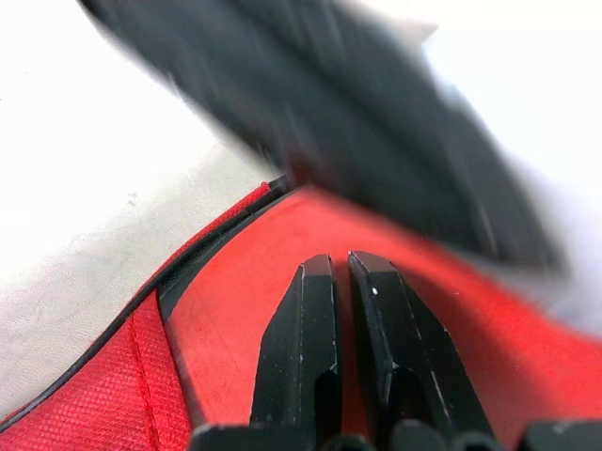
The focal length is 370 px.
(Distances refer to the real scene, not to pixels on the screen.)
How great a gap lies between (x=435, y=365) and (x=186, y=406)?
0.219 feet

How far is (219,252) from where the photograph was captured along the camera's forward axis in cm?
12.3

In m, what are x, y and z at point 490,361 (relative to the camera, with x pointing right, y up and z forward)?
(0.046, -0.032, 0.086)

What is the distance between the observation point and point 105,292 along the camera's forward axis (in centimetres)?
14.1

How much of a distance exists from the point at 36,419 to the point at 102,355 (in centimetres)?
2.2

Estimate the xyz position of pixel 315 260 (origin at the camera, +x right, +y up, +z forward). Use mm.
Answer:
(5, -9, 99)

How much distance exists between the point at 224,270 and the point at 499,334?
0.079 meters

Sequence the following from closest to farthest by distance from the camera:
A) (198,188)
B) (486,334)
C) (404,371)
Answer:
(404,371), (486,334), (198,188)

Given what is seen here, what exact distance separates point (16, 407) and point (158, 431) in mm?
68

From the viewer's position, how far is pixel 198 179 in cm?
16.5

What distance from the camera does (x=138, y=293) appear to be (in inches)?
4.81

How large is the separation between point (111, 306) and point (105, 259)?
2.2 cm

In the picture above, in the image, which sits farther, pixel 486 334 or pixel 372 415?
pixel 486 334

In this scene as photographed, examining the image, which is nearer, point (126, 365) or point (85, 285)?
point (126, 365)

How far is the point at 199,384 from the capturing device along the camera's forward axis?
3.93 inches

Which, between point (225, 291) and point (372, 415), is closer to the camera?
point (372, 415)

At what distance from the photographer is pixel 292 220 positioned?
0.405 feet

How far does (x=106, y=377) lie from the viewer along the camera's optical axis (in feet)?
0.340

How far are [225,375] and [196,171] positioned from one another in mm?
99

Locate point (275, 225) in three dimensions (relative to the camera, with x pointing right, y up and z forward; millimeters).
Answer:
(-7, 0, 124)

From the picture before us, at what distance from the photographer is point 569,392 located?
0.263 ft

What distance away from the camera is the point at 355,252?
10.2cm

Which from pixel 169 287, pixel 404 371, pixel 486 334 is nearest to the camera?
pixel 404 371
